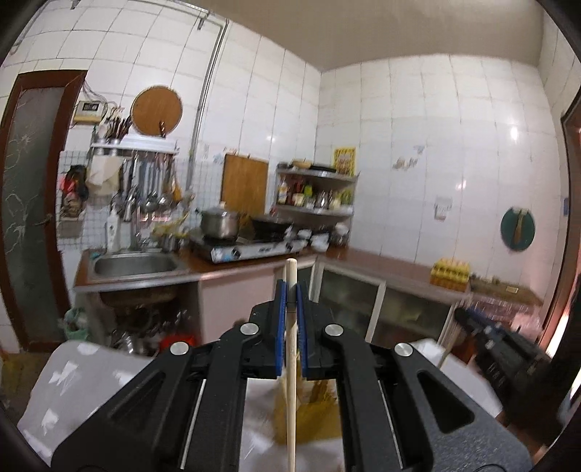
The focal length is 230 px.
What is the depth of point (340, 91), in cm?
205.2
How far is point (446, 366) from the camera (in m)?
0.424
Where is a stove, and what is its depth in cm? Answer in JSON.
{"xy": [214, 249], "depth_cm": 111.0}
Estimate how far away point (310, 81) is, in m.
2.088
